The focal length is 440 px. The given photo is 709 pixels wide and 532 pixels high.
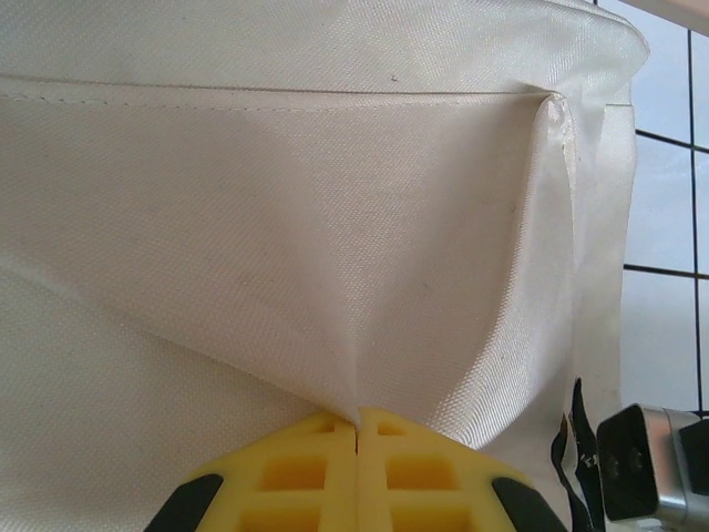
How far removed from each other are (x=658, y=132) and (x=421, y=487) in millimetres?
358

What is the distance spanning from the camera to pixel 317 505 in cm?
5.9

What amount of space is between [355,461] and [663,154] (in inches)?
14.25

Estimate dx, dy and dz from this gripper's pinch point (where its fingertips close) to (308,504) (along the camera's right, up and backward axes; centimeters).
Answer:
(-0.7, 0.2, 3.5)

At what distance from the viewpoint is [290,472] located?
2.86 inches

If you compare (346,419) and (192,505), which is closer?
(192,505)

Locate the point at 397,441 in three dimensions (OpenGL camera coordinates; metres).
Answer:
(0.008, -0.030, -0.075)

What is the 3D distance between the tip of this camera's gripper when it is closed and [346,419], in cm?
1.2

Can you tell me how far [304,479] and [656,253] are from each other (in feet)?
1.088

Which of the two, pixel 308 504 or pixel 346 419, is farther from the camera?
pixel 346 419

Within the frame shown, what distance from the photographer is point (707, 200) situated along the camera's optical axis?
13.24 inches

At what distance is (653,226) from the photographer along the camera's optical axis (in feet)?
1.025

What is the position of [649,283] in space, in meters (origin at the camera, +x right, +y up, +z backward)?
(0.210, -0.010, -0.306)

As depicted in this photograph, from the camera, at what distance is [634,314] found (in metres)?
0.299

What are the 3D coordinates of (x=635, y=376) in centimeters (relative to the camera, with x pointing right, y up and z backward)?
(19.2, -7.3, -29.4)

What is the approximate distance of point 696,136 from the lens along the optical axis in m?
0.338

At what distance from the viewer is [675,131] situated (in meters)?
0.329

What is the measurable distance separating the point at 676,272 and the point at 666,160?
0.274 feet

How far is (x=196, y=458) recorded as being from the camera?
99 millimetres

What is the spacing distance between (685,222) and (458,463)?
1.156ft

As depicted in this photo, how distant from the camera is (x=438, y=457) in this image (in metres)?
0.071

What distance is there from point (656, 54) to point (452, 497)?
39.6 cm
